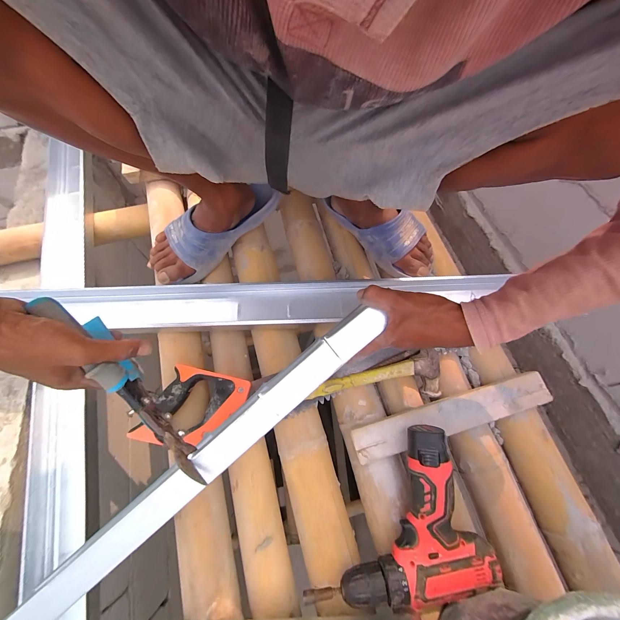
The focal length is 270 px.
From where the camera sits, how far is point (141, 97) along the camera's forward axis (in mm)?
194

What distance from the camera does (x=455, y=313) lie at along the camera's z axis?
0.28 m

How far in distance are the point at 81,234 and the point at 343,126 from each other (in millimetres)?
573

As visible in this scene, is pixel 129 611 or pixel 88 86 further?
pixel 129 611

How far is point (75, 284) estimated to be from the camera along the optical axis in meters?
0.52

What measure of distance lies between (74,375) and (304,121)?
1.161ft

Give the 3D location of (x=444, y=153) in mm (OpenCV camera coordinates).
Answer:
(121, -141, 243)

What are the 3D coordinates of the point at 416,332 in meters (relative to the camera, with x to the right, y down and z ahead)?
(0.120, 0.026, 0.305)

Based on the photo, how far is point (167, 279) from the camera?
1.565 ft

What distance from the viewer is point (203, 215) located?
44.5 cm

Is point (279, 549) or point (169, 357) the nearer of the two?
point (279, 549)

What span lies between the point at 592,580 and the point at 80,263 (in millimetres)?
940

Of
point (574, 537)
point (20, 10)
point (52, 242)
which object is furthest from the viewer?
point (52, 242)

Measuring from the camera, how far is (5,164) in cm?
91.3

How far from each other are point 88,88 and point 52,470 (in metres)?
0.54

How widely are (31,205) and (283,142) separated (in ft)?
2.84

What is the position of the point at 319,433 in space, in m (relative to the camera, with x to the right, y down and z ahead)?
(0.015, 0.193, 0.420)

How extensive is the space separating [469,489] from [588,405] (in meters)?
0.36

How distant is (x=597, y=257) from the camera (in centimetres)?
22.6

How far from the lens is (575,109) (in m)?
0.17

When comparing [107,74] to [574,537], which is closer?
[107,74]

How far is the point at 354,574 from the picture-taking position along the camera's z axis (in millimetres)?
320

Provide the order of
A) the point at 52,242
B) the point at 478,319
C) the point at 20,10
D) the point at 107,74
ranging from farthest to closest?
the point at 52,242 > the point at 478,319 > the point at 107,74 > the point at 20,10
